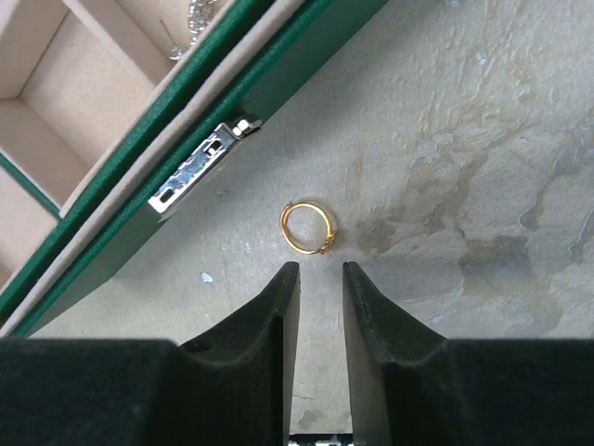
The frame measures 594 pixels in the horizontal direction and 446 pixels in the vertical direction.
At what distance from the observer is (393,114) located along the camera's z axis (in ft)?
0.448

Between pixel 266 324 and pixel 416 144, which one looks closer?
pixel 266 324

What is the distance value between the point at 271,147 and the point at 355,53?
0.147 ft

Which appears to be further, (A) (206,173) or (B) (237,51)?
(A) (206,173)

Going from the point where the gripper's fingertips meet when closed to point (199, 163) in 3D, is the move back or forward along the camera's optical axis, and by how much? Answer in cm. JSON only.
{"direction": "back", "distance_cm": 5.0}

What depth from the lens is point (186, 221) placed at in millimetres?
178

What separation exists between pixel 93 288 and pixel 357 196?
11.9cm

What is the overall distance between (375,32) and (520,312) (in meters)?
0.116

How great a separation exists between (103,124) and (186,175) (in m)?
0.039

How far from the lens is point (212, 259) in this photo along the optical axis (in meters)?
0.182

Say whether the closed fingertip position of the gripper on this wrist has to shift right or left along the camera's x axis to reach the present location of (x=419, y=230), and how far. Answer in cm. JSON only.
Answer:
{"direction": "right", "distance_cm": 3.7}

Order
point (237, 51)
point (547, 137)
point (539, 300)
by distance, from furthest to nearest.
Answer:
point (539, 300), point (547, 137), point (237, 51)

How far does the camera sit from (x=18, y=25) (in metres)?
0.105

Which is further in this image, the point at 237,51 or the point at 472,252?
the point at 472,252

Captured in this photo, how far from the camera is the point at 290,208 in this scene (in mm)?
160

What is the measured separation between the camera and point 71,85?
0.119m

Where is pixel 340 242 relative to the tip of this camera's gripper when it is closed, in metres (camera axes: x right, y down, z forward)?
(0.008, -0.010, 0.011)

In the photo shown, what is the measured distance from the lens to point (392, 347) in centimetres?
7.2

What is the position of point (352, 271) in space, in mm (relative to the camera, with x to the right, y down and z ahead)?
(18, 16, 132)

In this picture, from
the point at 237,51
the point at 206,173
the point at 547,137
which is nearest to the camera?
the point at 237,51

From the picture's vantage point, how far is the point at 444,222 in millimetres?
145

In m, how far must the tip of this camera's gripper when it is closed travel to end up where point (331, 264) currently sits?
0.017

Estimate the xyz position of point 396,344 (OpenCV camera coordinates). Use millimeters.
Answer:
(19, 23, 73)

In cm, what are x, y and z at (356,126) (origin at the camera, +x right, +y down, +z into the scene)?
(2.1, -3.4, 14.2)

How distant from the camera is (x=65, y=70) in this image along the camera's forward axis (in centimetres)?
11.7
